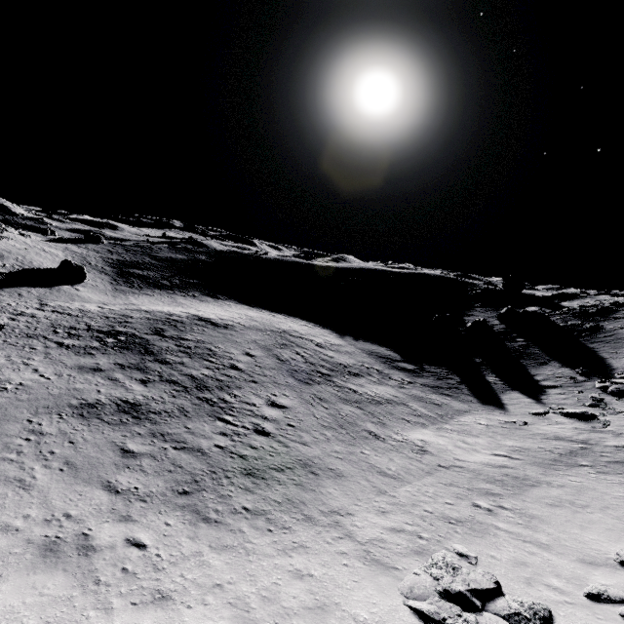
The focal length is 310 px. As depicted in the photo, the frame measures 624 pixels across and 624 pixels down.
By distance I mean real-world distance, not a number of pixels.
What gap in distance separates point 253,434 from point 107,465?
255 inches

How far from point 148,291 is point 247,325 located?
63.5 ft

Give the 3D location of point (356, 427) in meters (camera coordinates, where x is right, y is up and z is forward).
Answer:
(2.72, -7.09, 19.14)

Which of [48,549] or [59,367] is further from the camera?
[59,367]

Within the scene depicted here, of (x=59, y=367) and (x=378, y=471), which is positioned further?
(x=59, y=367)

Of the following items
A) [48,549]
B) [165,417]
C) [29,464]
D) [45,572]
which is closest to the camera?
[45,572]

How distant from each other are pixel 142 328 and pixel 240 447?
60.3 ft

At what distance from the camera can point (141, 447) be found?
13945 mm

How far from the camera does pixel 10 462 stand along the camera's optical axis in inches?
458

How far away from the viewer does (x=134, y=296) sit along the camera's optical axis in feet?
133

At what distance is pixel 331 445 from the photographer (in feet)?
55.3

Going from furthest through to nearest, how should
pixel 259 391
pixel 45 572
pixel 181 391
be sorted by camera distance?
pixel 259 391, pixel 181 391, pixel 45 572

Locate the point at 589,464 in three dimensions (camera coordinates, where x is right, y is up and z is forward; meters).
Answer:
(14.06, -7.73, 15.81)

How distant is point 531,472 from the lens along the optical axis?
1538 centimetres

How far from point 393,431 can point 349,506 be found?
7826mm

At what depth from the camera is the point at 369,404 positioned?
2241 centimetres

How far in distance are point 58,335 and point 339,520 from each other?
2434 centimetres

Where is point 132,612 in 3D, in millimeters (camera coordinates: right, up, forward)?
(-4293, -7178, 7445)

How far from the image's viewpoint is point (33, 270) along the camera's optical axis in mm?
38031

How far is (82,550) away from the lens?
8.91 metres

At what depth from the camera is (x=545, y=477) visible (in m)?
14.9

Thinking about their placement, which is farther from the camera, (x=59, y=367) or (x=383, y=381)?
(x=383, y=381)

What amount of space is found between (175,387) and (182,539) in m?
11.0
